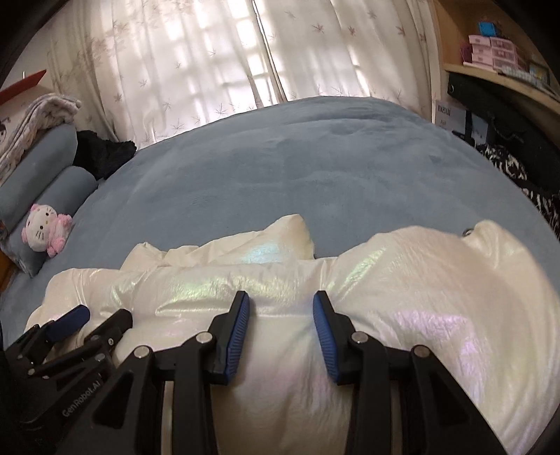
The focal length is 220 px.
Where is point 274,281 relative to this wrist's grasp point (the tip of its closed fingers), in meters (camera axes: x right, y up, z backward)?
(-0.005, 0.012, 0.000)

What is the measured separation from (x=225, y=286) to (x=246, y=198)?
241 mm

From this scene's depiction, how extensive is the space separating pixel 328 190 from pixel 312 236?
103mm

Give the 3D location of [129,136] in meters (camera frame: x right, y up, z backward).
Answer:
(-0.947, 0.653, -0.980)

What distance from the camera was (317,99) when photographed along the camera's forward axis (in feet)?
2.681

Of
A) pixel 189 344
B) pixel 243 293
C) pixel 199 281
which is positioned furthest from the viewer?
pixel 199 281

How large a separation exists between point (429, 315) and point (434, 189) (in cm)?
28.6

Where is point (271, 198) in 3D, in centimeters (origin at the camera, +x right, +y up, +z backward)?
(-1.5, 6.7, -33.6)

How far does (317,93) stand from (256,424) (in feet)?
3.925

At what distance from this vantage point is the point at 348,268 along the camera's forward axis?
0.134 m

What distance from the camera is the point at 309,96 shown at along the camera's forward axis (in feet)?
3.012

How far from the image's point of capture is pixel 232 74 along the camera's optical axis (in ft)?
2.785

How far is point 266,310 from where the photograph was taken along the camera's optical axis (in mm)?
119

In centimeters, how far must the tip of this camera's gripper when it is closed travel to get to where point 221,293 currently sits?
3.9

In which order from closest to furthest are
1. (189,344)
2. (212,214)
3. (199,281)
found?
(189,344) < (199,281) < (212,214)

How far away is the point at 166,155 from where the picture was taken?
0.683 m

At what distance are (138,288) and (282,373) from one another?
135 millimetres

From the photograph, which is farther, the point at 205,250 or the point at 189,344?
the point at 205,250

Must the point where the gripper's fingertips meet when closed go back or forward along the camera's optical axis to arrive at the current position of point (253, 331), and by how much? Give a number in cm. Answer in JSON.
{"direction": "back", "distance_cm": 2.3}

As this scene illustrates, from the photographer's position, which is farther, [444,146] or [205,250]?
[444,146]

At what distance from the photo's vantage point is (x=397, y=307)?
101mm

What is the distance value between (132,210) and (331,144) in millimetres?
504

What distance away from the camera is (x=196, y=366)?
0.194 ft

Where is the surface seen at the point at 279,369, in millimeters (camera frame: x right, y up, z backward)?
(-1, -58, -85)

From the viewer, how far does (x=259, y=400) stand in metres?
0.073

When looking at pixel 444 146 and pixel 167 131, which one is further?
pixel 167 131

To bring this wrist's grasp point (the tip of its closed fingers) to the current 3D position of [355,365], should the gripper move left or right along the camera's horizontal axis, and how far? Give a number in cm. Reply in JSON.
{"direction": "right", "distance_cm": 2.6}
